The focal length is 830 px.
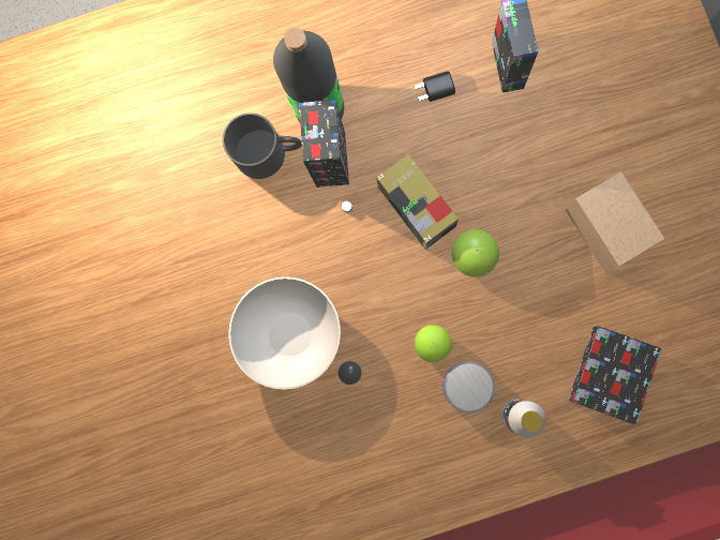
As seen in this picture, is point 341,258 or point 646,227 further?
point 341,258

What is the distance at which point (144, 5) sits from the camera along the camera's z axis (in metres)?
1.513

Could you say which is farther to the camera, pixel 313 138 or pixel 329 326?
pixel 329 326

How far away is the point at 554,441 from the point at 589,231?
0.355m

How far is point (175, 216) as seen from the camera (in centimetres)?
146.1

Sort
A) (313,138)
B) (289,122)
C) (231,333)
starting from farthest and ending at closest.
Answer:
(289,122) → (231,333) → (313,138)

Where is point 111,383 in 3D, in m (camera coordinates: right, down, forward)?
(-0.425, 0.194, 1.431)

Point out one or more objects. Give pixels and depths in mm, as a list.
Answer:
- can (468,387): 1357 mm
- box (324,143): 1274 mm
- bowl (284,332): 1419 mm
- bottle (524,418): 1223 mm

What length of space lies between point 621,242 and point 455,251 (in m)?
0.266

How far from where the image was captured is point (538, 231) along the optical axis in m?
1.416

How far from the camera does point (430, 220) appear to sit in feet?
4.437

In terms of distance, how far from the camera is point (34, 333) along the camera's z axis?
1451 mm

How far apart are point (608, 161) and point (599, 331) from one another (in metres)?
0.303

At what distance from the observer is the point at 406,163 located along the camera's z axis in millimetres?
1367

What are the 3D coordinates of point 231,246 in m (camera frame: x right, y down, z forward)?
(-0.223, -0.040, 1.448)

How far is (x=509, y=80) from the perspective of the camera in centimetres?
139.3

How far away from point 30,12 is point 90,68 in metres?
1.149

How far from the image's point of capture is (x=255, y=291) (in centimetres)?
138.5
